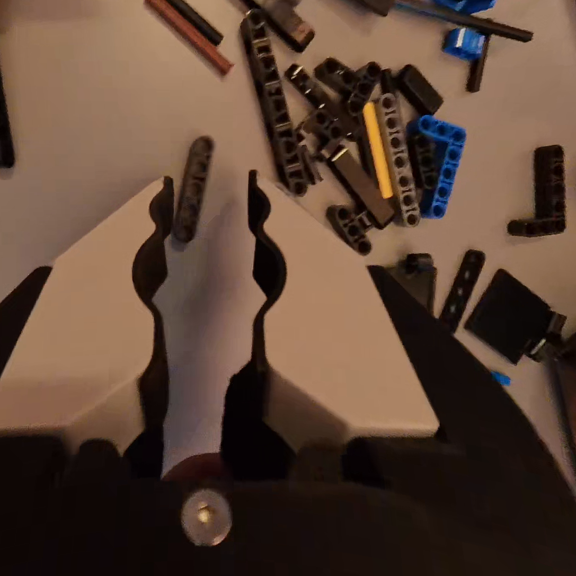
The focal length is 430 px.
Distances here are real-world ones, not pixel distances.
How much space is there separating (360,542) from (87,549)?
3.0 cm

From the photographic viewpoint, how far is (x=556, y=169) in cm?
20.9

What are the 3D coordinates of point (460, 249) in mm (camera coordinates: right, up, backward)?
(74, 19, -206)

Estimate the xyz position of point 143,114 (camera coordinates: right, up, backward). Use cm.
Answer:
(-5.3, 6.4, -14.2)

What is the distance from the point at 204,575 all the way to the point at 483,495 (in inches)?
1.47

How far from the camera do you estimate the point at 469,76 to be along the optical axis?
0.619ft

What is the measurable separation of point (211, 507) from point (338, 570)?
0.050 feet

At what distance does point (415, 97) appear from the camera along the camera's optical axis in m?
0.176

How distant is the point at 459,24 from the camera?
0.177 meters

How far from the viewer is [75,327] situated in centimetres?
7.5

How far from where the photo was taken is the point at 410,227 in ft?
0.611

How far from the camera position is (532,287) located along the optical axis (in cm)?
22.4

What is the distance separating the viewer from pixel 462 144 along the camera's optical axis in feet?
0.610

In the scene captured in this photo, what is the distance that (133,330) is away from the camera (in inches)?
2.99

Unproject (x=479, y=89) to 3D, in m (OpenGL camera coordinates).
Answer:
(0.080, 0.086, -0.189)
